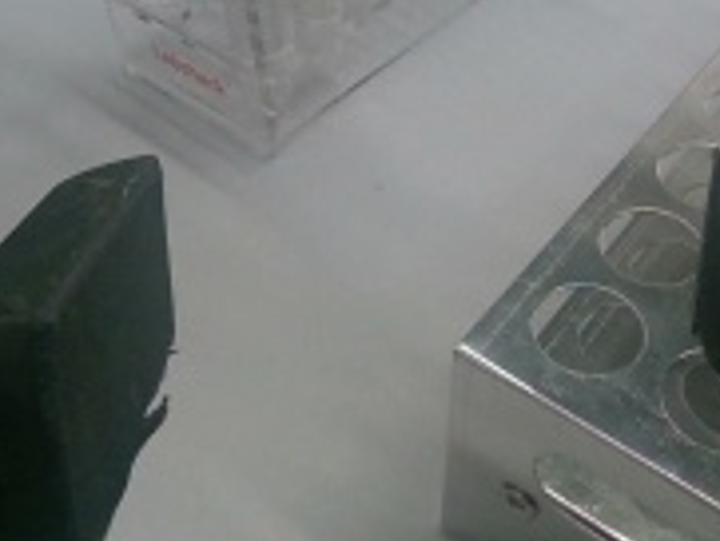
| pixel x=216, y=29 distance from pixel x=145, y=344 (mm) | 187 |
| pixel x=590, y=173 observed depth (mm) | 274 |
| sensor-to-pixel x=5, y=431 distance (mm) | 74 |
| pixel x=5, y=431 to pixel x=626, y=535 straight line (mm) | 113 |
